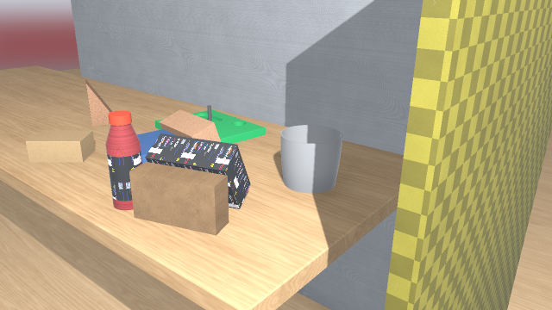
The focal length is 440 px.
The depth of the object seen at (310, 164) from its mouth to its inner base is 80 mm.
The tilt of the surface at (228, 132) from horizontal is 1 degree.
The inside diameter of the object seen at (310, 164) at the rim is 95 mm.
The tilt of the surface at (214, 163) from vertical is 60 degrees.
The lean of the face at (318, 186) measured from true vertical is 8 degrees.
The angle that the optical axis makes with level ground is 21 degrees.
